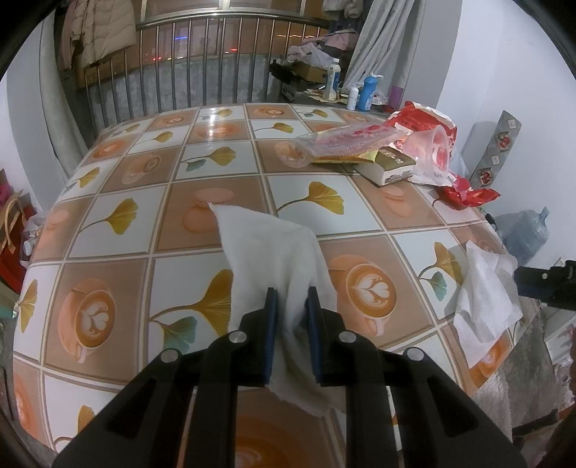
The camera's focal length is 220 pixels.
deeper of the surface at x=163, y=90 and the surface at x=250, y=220 = The surface at x=163, y=90
more remote of the surface at x=283, y=337 and the surface at x=176, y=137 = The surface at x=176, y=137
the surface at x=475, y=242 or the surface at x=174, y=292 farther away = The surface at x=475, y=242
depth of the surface at x=120, y=270 = 13.2 centimeters
3D dist the surface at x=475, y=242 to the surface at x=250, y=220 = 27.0 centimeters
distance from the surface at x=120, y=270 to the surface at x=174, y=292 = 5.3 centimeters
